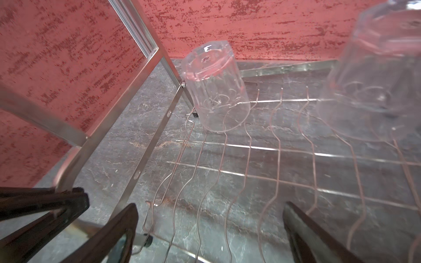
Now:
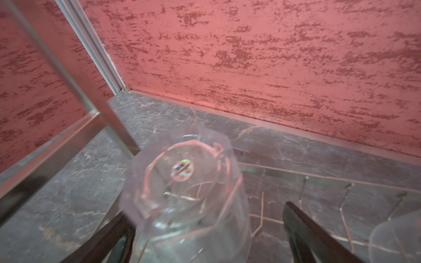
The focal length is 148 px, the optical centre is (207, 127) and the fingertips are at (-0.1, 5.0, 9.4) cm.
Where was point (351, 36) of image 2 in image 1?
out of view
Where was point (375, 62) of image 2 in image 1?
out of view
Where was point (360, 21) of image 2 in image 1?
out of view
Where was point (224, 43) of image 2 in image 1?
out of view
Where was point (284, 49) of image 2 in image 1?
out of view
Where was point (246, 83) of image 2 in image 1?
[259, 26]
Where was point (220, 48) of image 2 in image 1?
out of view
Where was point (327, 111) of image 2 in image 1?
[331, 36]
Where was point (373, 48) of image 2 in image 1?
out of view
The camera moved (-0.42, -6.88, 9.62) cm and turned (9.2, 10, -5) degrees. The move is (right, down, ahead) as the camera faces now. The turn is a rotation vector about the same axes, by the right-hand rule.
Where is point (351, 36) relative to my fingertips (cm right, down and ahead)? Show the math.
Same point in image 1: out of view, so can't triangulate
Depth by eye ≈ 17.4 cm
Right of the camera ≈ 16.9 cm
Down from the camera ≈ -10.0 cm
Offset = (right, down, depth) - fingertips = (16.9, -10.0, 17.4) - (-0.1, 5.0, 9.4) = (17.0, -15.0, 8.0) cm
Is that point where the fingertips would close? no
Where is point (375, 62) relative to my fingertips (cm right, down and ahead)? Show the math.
Same point in image 1: out of view, so can't triangulate
Depth by eye ≈ 17.8 cm
Right of the camera ≈ 20.2 cm
Down from the camera ≈ -7.4 cm
Offset = (right, down, depth) - fingertips = (20.2, -7.4, 17.8) - (-0.1, 5.0, 9.4) = (20.3, -12.4, 8.4) cm
Is that point where the fingertips would close? no
